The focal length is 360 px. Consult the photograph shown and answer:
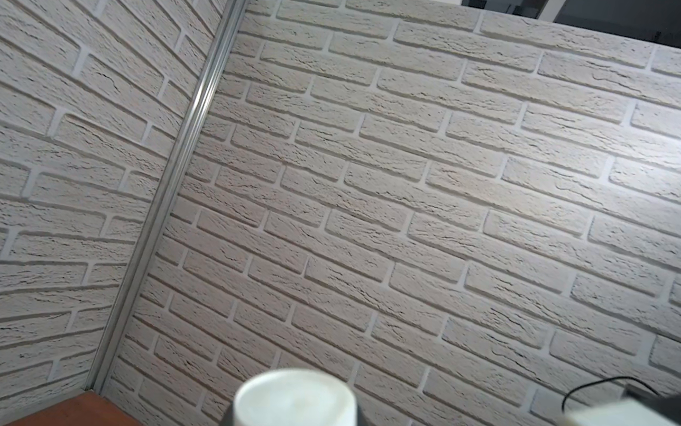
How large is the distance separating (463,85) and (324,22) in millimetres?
306

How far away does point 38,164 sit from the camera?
0.48 meters

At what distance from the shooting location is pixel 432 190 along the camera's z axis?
2.221ft

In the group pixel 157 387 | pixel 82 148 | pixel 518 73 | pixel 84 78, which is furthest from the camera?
pixel 157 387

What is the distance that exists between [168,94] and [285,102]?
239 millimetres

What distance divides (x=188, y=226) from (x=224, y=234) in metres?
0.09

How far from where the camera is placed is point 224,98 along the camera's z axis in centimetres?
77.0

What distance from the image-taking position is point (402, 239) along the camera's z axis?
67.7 centimetres

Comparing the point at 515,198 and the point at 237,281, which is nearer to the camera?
the point at 515,198

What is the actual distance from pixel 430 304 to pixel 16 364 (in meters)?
0.73

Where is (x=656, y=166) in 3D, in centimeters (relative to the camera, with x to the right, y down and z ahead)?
(49.2, -6.9, 63.7)

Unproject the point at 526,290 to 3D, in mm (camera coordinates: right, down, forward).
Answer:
(305, 122, 644)

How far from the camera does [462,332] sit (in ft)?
2.13

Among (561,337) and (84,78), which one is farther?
(561,337)

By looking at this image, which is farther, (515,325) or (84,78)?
(515,325)

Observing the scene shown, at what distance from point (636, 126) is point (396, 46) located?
41.0 centimetres

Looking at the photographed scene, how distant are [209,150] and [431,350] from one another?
22.95 inches

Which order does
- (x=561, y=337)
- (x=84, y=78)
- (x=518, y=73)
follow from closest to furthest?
(x=84, y=78) < (x=561, y=337) < (x=518, y=73)

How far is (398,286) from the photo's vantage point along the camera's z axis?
671 millimetres

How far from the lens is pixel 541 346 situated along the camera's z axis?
0.64m

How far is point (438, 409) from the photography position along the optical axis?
25.37 inches

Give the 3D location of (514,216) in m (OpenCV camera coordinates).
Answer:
(0.291, 0.006, 0.655)

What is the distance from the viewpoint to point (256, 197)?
28.79 inches
